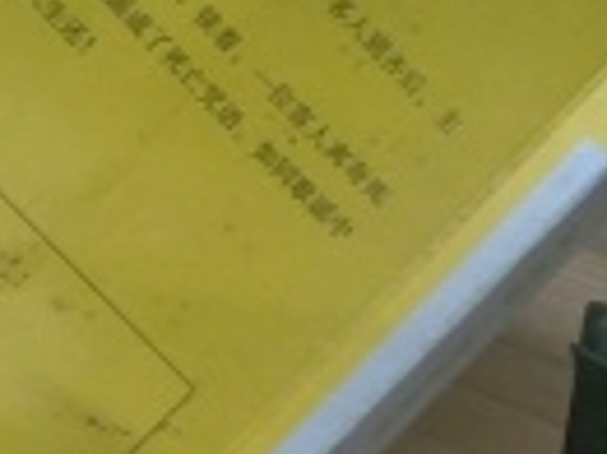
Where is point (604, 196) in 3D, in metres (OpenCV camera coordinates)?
(0.035, -0.003, 0.130)

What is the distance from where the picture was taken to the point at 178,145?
0.12 meters

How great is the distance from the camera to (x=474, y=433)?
0.16 m

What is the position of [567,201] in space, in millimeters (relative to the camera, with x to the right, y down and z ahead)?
(30, -3, 125)

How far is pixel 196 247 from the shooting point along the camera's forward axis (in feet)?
0.40

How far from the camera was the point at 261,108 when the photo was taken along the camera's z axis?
12.5 cm

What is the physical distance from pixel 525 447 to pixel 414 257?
4.3 centimetres

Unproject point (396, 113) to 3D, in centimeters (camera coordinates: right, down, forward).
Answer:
(1.1, -1.4, 12.9)

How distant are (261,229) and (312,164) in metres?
0.01

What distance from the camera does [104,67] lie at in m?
0.12

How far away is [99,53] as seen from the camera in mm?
120

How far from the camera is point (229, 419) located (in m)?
0.12

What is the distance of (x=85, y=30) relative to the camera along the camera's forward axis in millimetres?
119

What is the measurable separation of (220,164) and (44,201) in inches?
0.86

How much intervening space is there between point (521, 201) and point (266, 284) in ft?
0.10

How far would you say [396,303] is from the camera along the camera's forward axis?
12.6 centimetres
